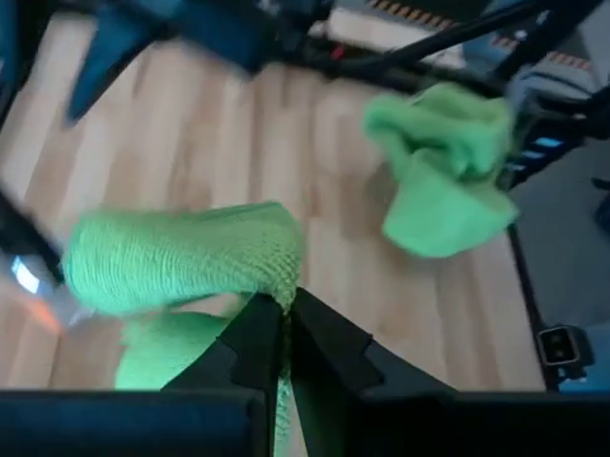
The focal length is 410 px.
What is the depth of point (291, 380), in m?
0.10
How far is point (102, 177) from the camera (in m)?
0.51
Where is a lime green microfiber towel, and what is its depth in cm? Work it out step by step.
Location: (440, 132)
Endpoints: (431, 87), (461, 251)
Size in the image = sqrt((461 - 431)^2 + (251 - 87)^2) = 167 px
True size ≈ 21.0 cm
Distance = focal length * true size / size in the image = 410 * 21.0 / 167 = 51.6 cm
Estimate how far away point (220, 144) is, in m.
0.58
